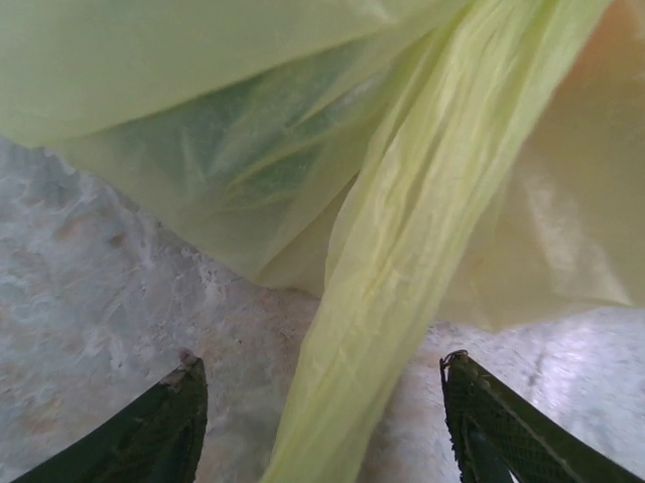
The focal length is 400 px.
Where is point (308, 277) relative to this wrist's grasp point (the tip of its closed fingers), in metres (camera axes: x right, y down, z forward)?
(-0.005, -0.023, 0.021)

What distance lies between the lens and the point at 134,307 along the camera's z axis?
0.120m

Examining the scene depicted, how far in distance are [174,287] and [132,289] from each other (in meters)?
0.013

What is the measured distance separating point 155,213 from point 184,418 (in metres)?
0.075

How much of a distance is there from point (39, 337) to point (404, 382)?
0.110m

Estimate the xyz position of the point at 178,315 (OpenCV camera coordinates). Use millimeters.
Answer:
(-43, 22, 120)

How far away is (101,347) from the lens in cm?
11.7

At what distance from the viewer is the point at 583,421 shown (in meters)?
0.113

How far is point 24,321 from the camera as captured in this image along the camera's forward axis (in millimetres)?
118

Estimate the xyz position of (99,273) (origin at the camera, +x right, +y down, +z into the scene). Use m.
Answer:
(-0.069, 0.009, 0.122)

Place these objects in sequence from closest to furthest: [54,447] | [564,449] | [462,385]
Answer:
[564,449], [462,385], [54,447]

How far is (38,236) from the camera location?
125mm

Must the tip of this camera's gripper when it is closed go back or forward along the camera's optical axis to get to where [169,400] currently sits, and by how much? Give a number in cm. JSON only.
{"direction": "back", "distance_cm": 2.6}

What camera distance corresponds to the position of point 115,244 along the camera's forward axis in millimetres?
125

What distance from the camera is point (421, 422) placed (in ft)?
0.370

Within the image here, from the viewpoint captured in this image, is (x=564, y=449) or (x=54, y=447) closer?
(x=564, y=449)

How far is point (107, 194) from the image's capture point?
0.423 ft

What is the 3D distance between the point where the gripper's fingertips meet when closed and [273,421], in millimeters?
29

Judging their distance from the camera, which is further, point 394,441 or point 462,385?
point 394,441

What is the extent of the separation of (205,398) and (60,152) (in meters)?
0.102

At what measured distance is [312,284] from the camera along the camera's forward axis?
0.388 ft

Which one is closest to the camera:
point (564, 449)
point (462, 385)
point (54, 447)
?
point (564, 449)

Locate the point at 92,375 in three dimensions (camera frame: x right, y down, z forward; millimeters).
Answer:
(-67, 39, 115)

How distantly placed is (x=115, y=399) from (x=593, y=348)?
0.468 ft

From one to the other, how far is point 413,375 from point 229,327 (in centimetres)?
5.7

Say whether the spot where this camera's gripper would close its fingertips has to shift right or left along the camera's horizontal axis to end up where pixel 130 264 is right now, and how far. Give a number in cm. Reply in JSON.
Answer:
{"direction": "left", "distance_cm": 6.1}

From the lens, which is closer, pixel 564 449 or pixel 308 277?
pixel 564 449
